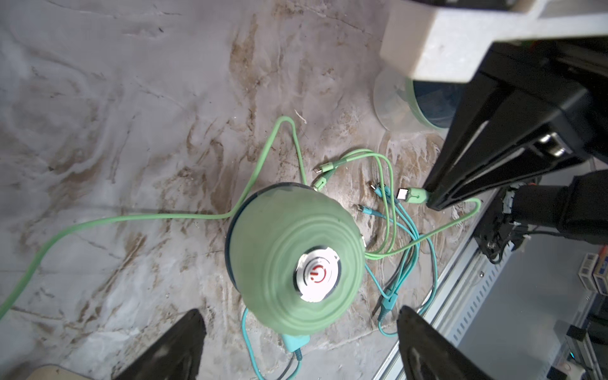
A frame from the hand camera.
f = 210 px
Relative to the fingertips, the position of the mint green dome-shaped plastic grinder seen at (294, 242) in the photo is higher.
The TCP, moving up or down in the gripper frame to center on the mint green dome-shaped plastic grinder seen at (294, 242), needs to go 20 mm up.
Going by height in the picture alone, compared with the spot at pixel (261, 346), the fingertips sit higher.
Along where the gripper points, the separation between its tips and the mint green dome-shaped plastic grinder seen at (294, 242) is 25 mm.
